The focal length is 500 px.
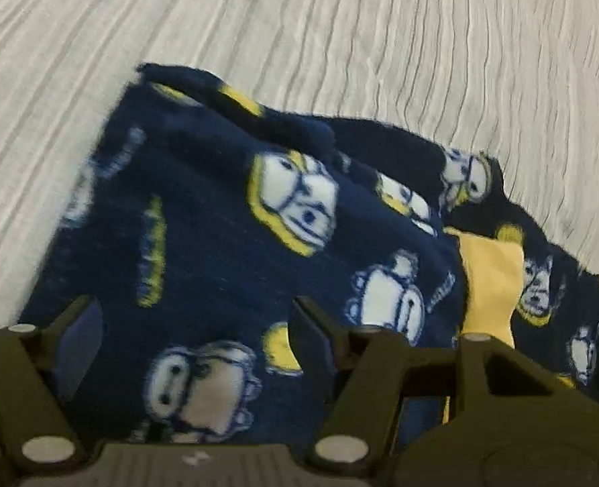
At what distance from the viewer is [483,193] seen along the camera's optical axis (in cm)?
36.9

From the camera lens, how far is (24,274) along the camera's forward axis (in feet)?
0.723

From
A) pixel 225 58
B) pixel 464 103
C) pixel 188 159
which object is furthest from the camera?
pixel 464 103

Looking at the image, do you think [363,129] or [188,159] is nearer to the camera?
[188,159]

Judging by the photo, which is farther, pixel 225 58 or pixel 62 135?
pixel 225 58

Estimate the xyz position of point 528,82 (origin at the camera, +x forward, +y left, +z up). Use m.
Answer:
(0.508, -0.268, 0.170)

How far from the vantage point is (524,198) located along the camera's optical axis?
0.472 metres

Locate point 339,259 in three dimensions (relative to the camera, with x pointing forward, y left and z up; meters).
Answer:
(0.267, -0.021, -0.008)

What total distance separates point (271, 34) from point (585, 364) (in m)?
0.437

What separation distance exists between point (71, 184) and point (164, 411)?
12.6 centimetres

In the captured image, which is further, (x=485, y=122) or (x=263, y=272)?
(x=485, y=122)

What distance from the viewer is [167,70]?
25.3cm

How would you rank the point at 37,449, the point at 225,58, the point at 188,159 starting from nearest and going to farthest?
the point at 37,449
the point at 188,159
the point at 225,58

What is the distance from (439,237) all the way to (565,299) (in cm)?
21.1

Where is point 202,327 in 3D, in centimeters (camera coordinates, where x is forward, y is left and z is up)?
(22.2, 4.3, -3.8)

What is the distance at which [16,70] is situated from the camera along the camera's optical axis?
0.233 m

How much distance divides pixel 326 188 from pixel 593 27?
0.677m

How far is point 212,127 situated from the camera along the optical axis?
0.795ft

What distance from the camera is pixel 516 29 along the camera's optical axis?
519 mm

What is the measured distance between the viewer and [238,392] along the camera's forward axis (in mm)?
227

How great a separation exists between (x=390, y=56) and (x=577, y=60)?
15.40 inches

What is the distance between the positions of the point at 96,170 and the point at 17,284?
70mm

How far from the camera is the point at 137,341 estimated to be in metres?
0.210
